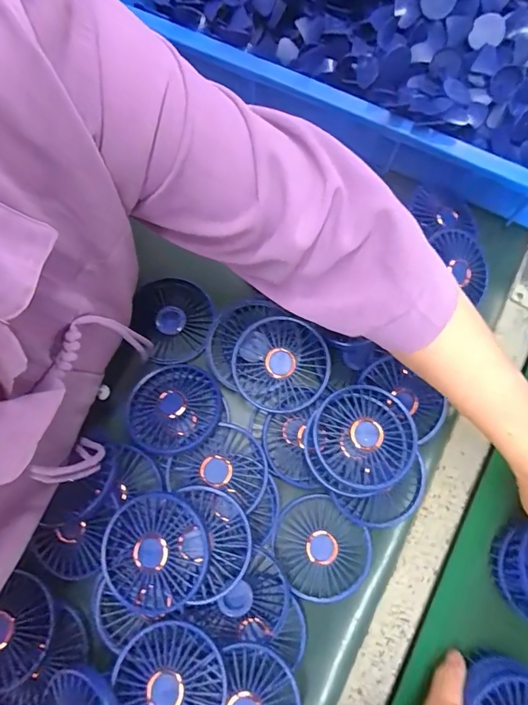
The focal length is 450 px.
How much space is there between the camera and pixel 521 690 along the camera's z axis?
13.32 inches

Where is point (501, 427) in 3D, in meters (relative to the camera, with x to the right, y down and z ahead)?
(0.168, 0.053, 0.317)

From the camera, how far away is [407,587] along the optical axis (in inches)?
15.50

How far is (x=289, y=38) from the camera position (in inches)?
17.66

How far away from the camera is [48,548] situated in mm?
386

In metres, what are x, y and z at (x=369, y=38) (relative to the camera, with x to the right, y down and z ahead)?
(0.101, -0.298, 0.428)

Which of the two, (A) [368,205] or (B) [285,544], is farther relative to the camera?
(B) [285,544]

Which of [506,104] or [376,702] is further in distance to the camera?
[506,104]

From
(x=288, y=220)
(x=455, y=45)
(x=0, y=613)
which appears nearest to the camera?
(x=288, y=220)

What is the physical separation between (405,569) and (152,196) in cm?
36.6

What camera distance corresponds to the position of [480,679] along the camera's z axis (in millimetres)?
345

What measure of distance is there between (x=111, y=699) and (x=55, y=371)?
0.243 m

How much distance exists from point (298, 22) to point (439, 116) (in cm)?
16.5

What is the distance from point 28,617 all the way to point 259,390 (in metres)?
0.266

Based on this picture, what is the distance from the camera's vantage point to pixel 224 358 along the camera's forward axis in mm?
435

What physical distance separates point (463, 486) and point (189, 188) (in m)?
0.354

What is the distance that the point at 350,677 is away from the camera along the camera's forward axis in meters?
0.375

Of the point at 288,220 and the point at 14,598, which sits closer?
the point at 288,220

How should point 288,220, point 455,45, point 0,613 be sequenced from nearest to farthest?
1. point 288,220
2. point 0,613
3. point 455,45

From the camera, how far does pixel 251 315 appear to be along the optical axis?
44.6cm

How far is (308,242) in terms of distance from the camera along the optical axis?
0.889ft

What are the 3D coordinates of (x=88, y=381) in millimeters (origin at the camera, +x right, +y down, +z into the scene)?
(-135, 22, 346)

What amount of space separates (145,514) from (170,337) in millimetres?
165
